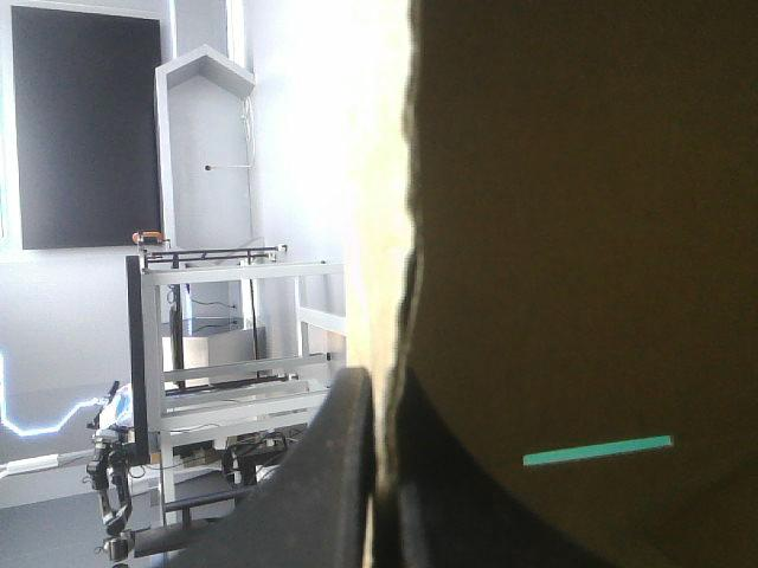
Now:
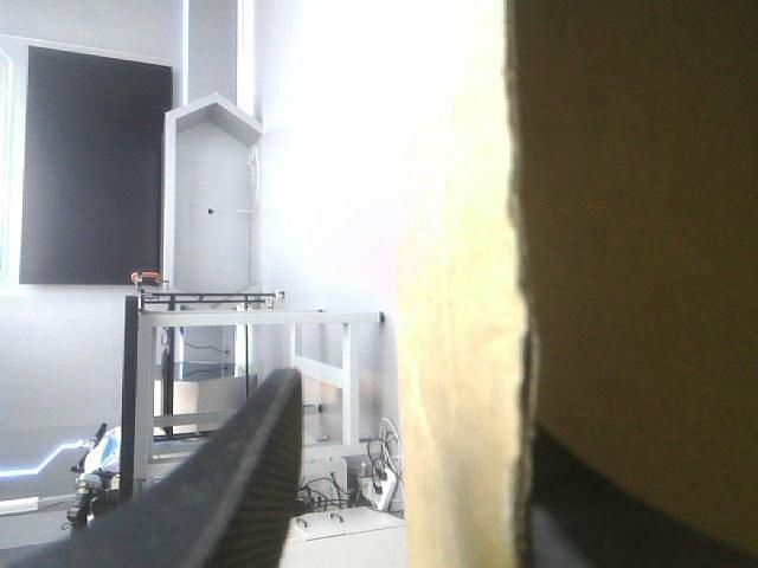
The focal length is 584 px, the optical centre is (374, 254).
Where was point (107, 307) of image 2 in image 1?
[111, 268]
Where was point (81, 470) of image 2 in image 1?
[96, 426]
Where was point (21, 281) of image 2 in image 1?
[24, 246]
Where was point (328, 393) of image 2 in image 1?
[334, 341]
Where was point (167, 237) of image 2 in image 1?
[166, 196]
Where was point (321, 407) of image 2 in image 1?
[329, 355]
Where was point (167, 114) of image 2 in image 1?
[157, 69]
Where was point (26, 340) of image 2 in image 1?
[35, 304]
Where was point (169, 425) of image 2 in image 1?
[181, 379]
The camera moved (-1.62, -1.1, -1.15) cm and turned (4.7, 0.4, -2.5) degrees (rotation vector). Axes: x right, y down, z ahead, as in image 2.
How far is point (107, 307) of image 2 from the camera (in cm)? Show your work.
Match in image 1: (111, 268)
Lens distortion: small
Corrected for the turn = (111, 268) rotated by (-4.7, -0.4, 2.5) degrees = (103, 305)
Disparity in x = 103 - 107 = -4 px, too small to triangulate
Estimated depth ~ 412.9 cm
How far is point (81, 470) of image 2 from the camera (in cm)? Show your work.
Match in image 1: (96, 426)
Lens distortion: small
Corrected for the turn = (96, 426) rotated by (-4.7, -0.4, 2.5) degrees = (75, 467)
Disparity in x = 75 - 81 = -6 px, too small to triangulate
Estimated depth ~ 240.3 cm
